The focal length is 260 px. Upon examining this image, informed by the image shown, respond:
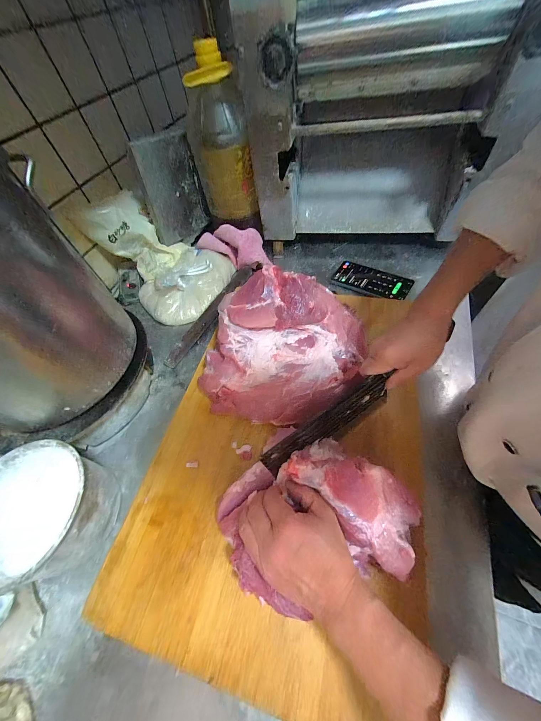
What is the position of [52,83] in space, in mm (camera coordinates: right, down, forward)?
(-420, -533, 491)

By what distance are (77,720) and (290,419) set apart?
38.4 cm

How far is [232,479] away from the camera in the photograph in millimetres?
363

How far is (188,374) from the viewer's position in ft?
1.605

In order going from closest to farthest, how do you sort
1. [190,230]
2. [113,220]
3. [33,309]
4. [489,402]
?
1. [489,402]
2. [33,309]
3. [113,220]
4. [190,230]

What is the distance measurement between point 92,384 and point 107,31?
74.9 cm

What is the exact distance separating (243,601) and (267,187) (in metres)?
0.715

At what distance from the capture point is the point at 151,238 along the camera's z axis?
58.0 cm

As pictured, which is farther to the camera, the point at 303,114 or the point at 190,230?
the point at 190,230

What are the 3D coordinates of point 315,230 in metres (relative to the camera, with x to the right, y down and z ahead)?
(0.111, -0.322, 0.632)

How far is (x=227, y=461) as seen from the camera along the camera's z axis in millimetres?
375

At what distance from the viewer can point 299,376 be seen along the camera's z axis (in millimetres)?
378

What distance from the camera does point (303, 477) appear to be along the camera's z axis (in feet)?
0.926

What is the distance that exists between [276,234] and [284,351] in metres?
0.390

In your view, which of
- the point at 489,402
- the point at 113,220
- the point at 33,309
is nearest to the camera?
the point at 489,402

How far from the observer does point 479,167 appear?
0.459 metres

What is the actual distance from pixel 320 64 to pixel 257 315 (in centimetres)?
41.6

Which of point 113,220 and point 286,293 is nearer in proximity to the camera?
point 286,293

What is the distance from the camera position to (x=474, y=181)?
476 millimetres

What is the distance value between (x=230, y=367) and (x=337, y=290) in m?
0.301

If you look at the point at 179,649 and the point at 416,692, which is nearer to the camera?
the point at 416,692

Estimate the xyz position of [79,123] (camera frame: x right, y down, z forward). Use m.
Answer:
(-0.394, -0.489, 0.527)

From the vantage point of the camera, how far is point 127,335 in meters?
0.399
